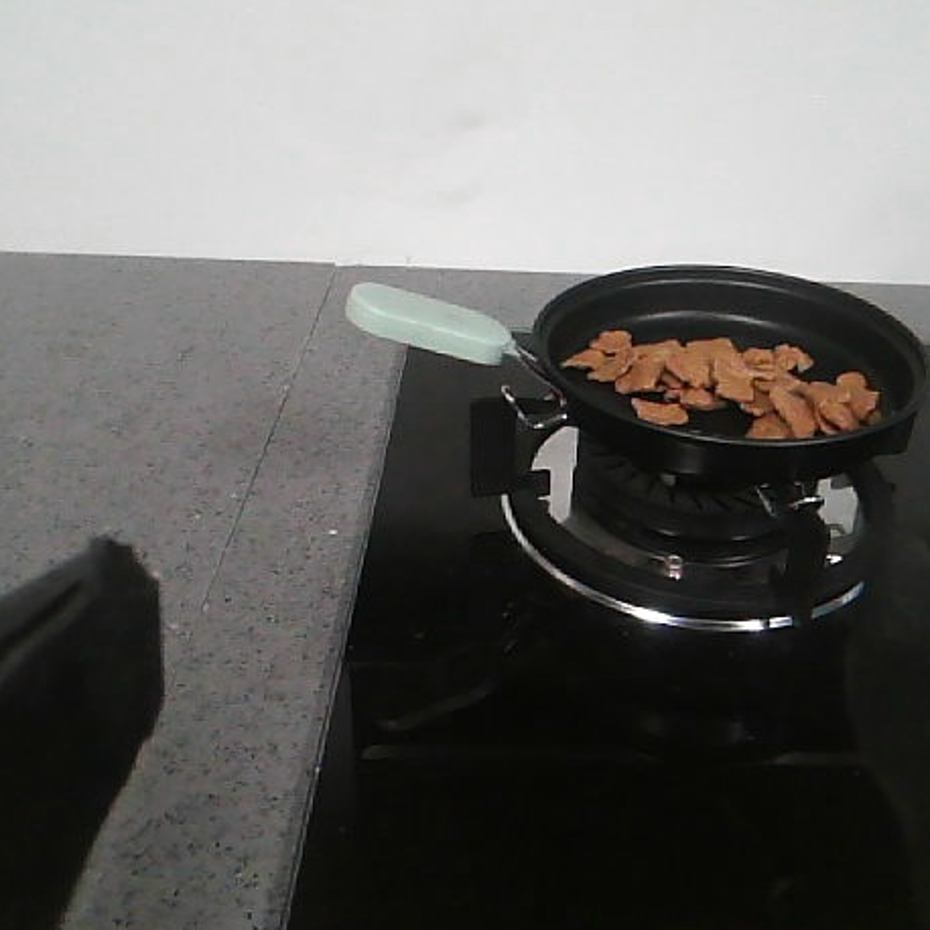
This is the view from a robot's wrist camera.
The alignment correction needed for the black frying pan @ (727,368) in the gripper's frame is 8.8 centimetres right and 6.2 centimetres down.
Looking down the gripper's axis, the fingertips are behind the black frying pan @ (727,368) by 31.2 centimetres.
